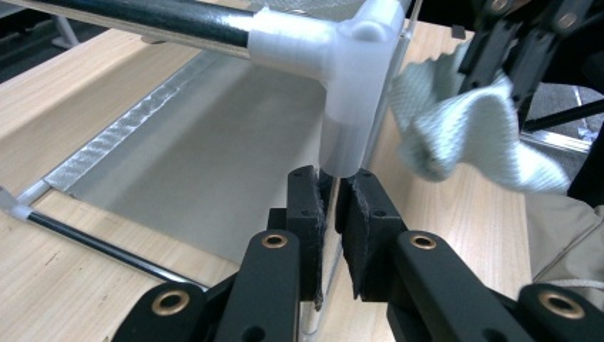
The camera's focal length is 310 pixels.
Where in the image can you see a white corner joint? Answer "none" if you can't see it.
x=342, y=79

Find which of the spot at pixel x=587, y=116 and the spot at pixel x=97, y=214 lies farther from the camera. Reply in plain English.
Looks like the spot at pixel x=587, y=116.

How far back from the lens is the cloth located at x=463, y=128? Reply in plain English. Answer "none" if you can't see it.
Roughly 12.4 centimetres.

